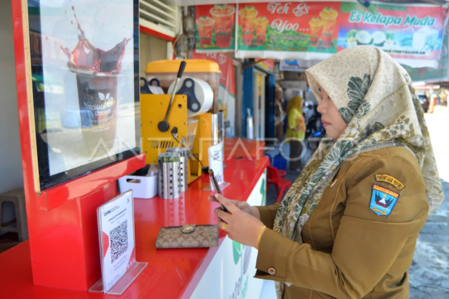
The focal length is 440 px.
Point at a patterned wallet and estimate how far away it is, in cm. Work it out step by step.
Pixel: (188, 237)
Edges: (156, 238), (218, 235)
Size in the image = sqrt((218 - 156)**2 + (238 - 235)**2) = 62 px
Real size ~ 19.9 cm
Depth = focal length * real size / size in the image = 440 * 19.9 / 62 = 141.2 cm
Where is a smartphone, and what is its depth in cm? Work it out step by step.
Pixel: (216, 187)
Edges: (209, 168), (226, 212)
Size in the image = sqrt((226 - 209)**2 + (212 - 168)**2) = 47 px
Real size ~ 14.6 cm
Depth = focal length * real size / size in the image = 440 * 14.6 / 47 = 136.7 cm
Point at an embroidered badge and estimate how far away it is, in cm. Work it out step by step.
Pixel: (383, 200)
Edges: (382, 187), (383, 215)
Size in the image = sqrt((383 - 382)**2 + (215 - 187)**2) = 28 px
Real size ~ 7.1 cm
Depth = focal length * real size / size in the image = 440 * 7.1 / 28 = 111.6 cm
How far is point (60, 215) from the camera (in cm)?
115.3
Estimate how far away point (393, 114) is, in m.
1.281
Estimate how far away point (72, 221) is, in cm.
114.5
